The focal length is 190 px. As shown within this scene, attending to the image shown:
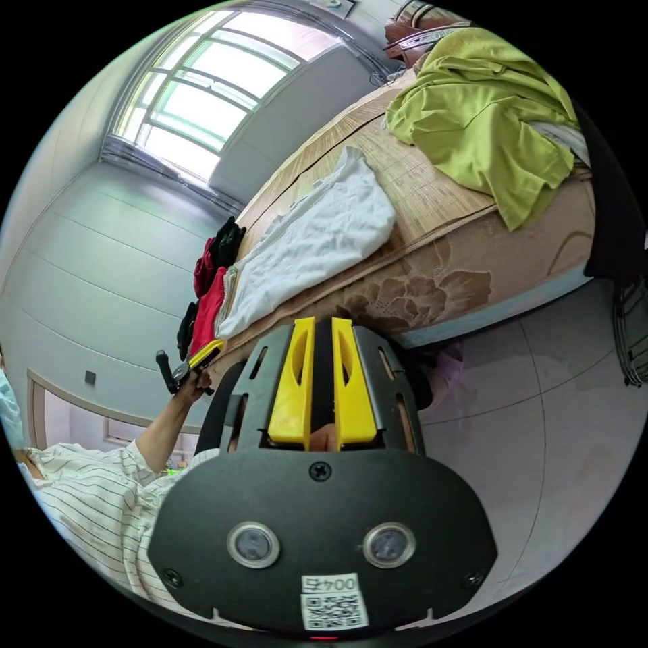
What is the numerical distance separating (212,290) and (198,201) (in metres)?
2.570

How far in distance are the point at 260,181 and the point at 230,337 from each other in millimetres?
2723

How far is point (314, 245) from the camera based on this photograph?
0.364 metres

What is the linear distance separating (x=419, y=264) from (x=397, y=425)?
23.8 cm

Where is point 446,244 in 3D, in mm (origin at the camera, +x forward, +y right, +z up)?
(201, 159, 112)

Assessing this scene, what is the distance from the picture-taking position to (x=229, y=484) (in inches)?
1.55

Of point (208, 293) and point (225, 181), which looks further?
point (225, 181)

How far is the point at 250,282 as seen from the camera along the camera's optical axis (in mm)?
581

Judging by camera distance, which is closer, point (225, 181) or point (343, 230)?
point (343, 230)

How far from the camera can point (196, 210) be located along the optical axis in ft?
6.843

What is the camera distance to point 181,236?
1.882 m

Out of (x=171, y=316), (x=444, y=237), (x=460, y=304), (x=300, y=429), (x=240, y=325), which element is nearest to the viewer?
(x=300, y=429)

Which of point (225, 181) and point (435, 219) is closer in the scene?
point (435, 219)

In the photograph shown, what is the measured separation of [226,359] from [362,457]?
27.07 inches

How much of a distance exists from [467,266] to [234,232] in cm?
118.1

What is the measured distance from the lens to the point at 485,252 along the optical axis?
0.184 meters

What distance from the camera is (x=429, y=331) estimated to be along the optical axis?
1.065 feet

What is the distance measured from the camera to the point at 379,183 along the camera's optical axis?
0.316m

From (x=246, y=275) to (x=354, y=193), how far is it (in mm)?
470

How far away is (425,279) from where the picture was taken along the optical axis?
24.4 centimetres

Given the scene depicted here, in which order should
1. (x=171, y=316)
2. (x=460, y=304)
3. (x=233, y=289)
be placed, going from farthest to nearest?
(x=171, y=316) > (x=233, y=289) > (x=460, y=304)

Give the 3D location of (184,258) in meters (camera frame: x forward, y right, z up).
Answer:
(1.880, -1.764, 0.911)

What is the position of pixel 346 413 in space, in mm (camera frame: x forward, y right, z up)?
(67, 8, -31)
